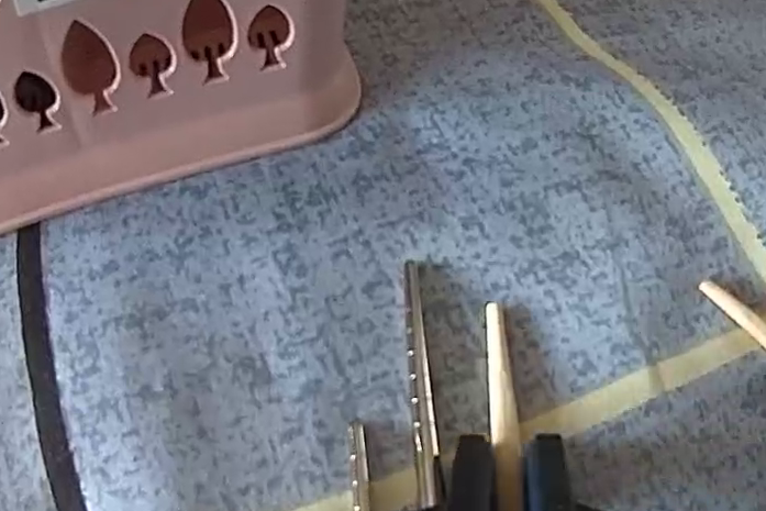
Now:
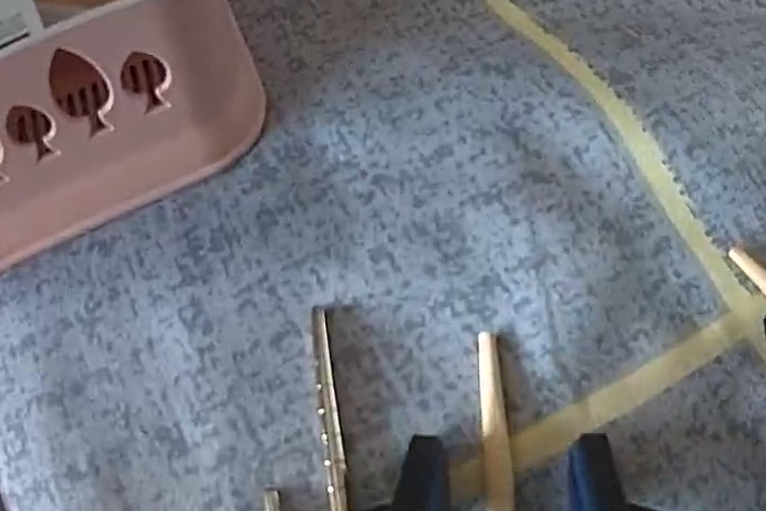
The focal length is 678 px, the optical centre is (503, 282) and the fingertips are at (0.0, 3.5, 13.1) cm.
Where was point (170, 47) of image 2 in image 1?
[300, 8]
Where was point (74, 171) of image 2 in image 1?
[178, 116]
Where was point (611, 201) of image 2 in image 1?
[676, 202]
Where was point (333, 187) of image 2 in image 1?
[425, 164]
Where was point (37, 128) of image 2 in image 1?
[158, 62]
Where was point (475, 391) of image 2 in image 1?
[556, 349]
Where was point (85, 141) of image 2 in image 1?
[198, 85]
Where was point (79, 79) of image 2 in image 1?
[209, 24]
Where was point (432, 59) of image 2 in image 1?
[516, 68]
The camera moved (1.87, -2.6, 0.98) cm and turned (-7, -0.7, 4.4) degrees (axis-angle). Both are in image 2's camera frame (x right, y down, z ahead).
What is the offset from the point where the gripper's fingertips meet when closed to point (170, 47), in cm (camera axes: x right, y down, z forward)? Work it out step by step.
Same point in image 1: (300, 8)
Lens distortion: large, but it has little effect on this depth
Without the rotation = (300, 8) rotated by (7, 0.7, -4.4) degrees = (273, -75)
Shift in y = -75 - 47 = -122 px
Pixels from centre = -75 - 282 = -357 px
Depth = (focal length · move down - pixels from centre · move ahead) / shift = (678 · (-2.6) - (-357) · 0.98) / (-122) = (-1762.8 - (-349.86)) / (-122) = -1412.94 / (-122) = 11.6 cm
Right of the camera ≈ -6.5 cm
Down from the camera ≈ -4.6 cm
From the fingertips = (right, down, depth) - fingertips = (-6.5, -4.6, 11.6) - (0.0, 3.5, 13.1) = (-6.5, -8.1, -1.5) cm
Would closing now pinch that exact spot? no
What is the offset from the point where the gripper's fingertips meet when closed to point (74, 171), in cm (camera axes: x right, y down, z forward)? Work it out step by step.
Same point in image 1: (178, 116)
Lens distortion: large, but it has little effect on this depth
Without the rotation = (178, 116) rotated by (7, 0.7, -4.4) degrees = (161, 53)
Shift in y = 53 - 171 = -118 px
Pixels from centre = 53 - 282 = -229 px
Depth = (focal length · move down - pixels from centre · move ahead) / shift = (678 · (-2.6) - (-229) · 0.98) / (-118) = (-1762.8 - (-224.42)) / (-118) = -1538.38 / (-118) = 13.0 cm
Right of the camera ≈ -9.7 cm
Down from the camera ≈ -2.5 cm
From the fingertips = (right, down, depth) - fingertips = (-9.7, -2.5, 13.0) - (0.0, 3.5, 13.1) = (-9.7, -6.0, -0.1) cm
Would closing now pinch that exact spot? no
